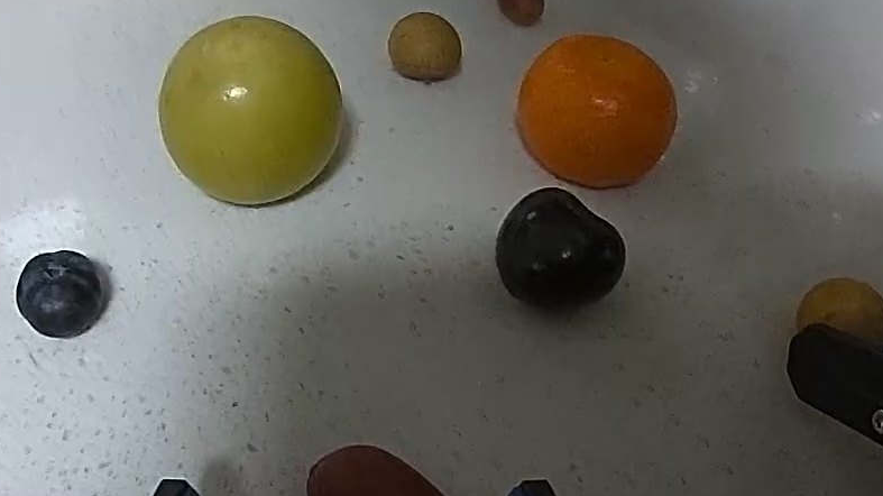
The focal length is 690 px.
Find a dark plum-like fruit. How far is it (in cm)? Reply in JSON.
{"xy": [557, 247], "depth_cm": 14.8}
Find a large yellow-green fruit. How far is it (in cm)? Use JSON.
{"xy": [250, 110], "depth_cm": 15.7}
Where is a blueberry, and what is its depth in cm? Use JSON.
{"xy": [62, 292], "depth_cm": 15.3}
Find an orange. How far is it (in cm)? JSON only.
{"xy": [597, 110], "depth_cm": 16.6}
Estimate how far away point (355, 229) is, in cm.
17.9
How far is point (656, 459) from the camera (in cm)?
14.0
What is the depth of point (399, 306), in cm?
16.4
